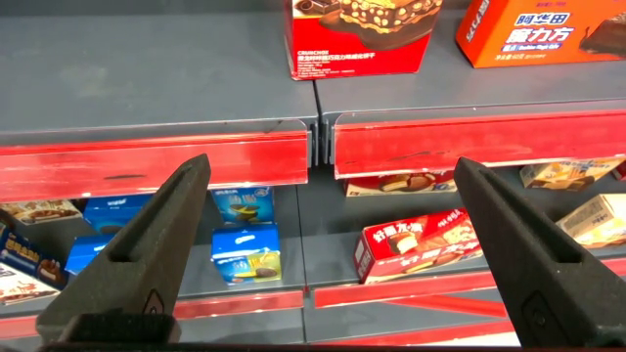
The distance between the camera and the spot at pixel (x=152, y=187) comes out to 22.9 cm.
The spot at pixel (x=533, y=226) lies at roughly 8.8 cm from the camera.
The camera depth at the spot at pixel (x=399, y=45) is 23.1 cm.
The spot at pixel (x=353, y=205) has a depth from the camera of 66.7 cm.
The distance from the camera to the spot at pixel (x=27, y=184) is 21.7 cm.
